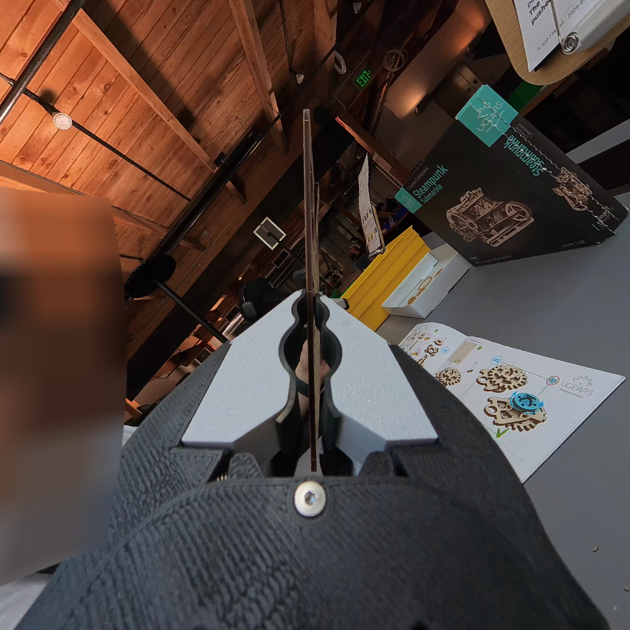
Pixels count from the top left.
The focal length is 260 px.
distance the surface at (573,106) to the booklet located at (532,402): 245 centimetres
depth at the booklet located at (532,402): 18 centimetres
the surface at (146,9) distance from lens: 212 centimetres
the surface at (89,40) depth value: 184 centimetres
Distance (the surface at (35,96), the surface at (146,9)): 112 centimetres
